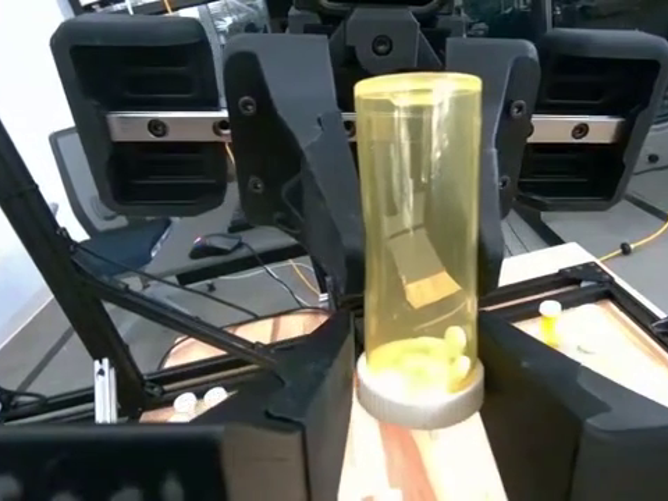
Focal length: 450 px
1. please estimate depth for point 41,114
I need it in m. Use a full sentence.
The estimated depth of point 41,114 from the camera is 2.942 m.
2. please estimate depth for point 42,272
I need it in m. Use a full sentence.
The estimated depth of point 42,272 from the camera is 0.590 m.
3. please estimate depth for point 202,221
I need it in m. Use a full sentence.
The estimated depth of point 202,221 from the camera is 1.210 m.
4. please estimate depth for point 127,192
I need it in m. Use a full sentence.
The estimated depth of point 127,192 from the camera is 0.174 m.
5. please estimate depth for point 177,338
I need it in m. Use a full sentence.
The estimated depth of point 177,338 from the camera is 0.847 m.
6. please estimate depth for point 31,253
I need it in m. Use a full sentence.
The estimated depth of point 31,253 from the camera is 0.581 m.
